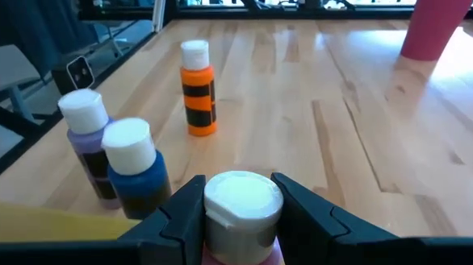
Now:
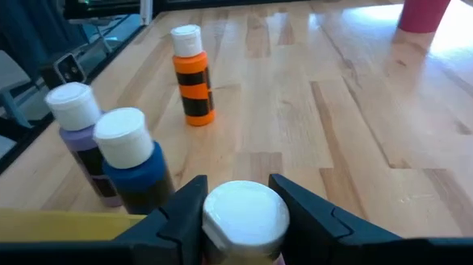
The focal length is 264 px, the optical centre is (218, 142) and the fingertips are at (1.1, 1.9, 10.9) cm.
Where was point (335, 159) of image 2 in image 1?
[329, 179]
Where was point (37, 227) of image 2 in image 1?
[41, 225]
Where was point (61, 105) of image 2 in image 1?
[72, 109]
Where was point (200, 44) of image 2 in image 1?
[207, 59]
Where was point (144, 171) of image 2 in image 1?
[145, 179]
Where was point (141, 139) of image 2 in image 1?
[146, 149]
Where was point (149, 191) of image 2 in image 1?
[149, 198]
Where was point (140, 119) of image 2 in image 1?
[146, 130]
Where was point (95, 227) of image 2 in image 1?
[96, 229]
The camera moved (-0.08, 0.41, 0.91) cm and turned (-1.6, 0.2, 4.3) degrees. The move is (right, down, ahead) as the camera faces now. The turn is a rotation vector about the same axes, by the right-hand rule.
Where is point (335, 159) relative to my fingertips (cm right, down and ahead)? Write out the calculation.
Match in image 1: (329, 179)
Lens distortion: small
With the camera's turn undone = (329, 179) rotated by (1.6, -0.2, -4.3) degrees = (330, 163)
Disparity in x = 330 − 335 = -5 px, too small to triangulate
Depth ≈ 23.2 cm
Right of the camera = (x − centre x) × depth ÷ focal length = (335 − 218) × 23.2 ÷ 264 = 10.3 cm
Down from the camera = (y − centre y) × depth ÷ focal length = (159 − 142) × 23.2 ÷ 264 = 1.5 cm
From the fingertips = (right, down, depth) − fingertips = (10.3, 1.5, 23.2) − (1.1, 1.9, 10.9) = (9.2, -0.4, 12.3) cm
Would the fingertips close on that exact spot? no
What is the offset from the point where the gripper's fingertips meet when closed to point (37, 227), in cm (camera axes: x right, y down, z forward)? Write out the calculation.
Match in image 1: (41, 225)
Lens distortion: small
With the camera's turn undone = (41, 225) rotated by (1.6, -0.2, -4.3) degrees = (48, 230)
Disparity in x = 48 − 37 = 11 px
Pixels from centre = 48 − 218 = -170 px
Depth = (focal length × move right − pixels from centre × move ahead) ÷ disparity = (264 × (-0.08) − (-170) × 0.91) ÷ 11 = (-21.12 − (-154.7)) ÷ 11 = 133.58 ÷ 11 = 12.1 cm
Right of the camera ≈ -8.4 cm
Down from the camera ≈ 4.0 cm
From the fingertips = (right, down, depth) − fingertips = (-8.4, 4.0, 12.1) − (1.1, 1.9, 10.9) = (-9.5, 2.1, 1.2) cm
Would the fingertips close on that exact spot? no
